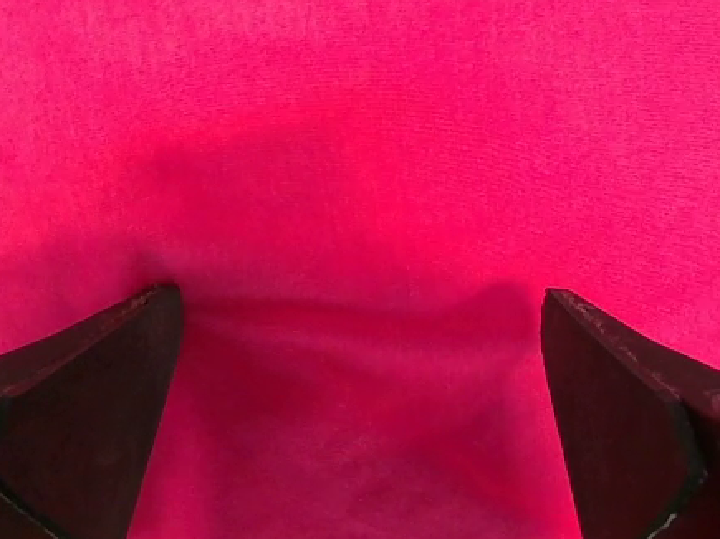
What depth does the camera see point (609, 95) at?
15.6 cm

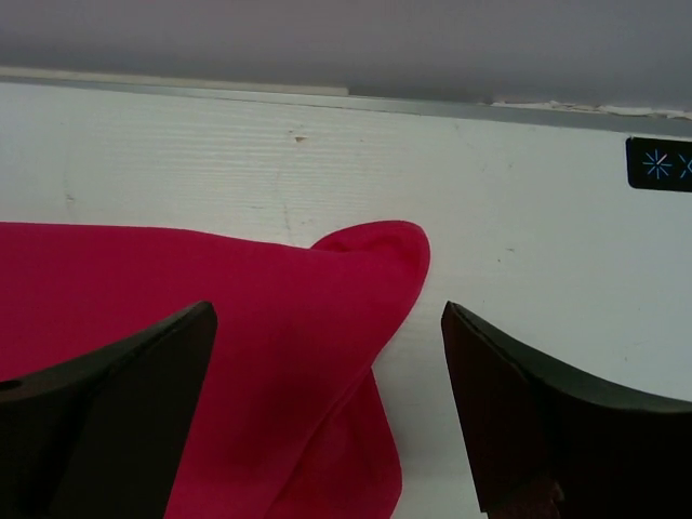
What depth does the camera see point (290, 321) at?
23.2 cm

